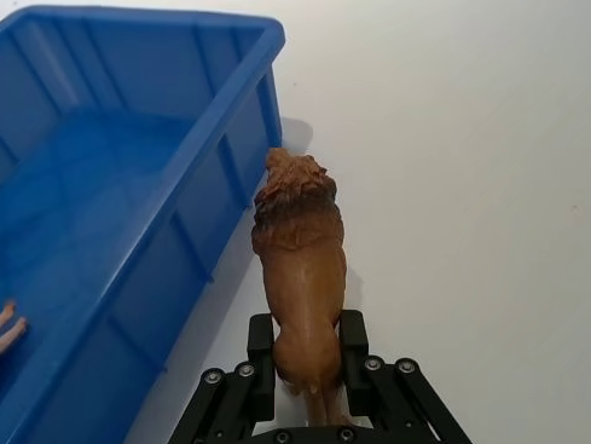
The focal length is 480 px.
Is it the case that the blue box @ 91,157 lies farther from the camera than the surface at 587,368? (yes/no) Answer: Yes.
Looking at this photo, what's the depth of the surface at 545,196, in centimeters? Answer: Estimated at 24.0 cm.
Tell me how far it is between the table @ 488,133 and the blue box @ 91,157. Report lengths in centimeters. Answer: roughly 24.1 cm
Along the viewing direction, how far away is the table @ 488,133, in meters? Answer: 0.273 m.
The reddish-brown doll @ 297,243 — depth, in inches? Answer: I'd estimate 6.4 in.
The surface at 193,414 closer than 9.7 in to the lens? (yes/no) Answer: Yes.
